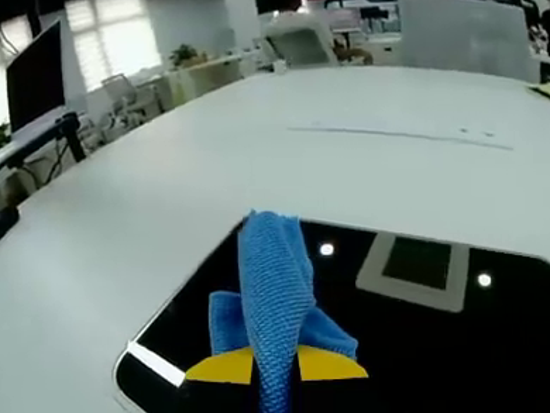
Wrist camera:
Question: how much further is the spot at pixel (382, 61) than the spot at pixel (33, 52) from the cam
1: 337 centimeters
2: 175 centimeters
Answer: 2

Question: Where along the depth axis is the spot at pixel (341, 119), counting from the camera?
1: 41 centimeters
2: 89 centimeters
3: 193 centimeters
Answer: 1

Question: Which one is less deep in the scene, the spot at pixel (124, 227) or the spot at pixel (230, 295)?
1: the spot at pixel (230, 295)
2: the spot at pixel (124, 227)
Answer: 1

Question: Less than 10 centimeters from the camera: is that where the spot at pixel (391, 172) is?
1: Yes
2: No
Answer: 2

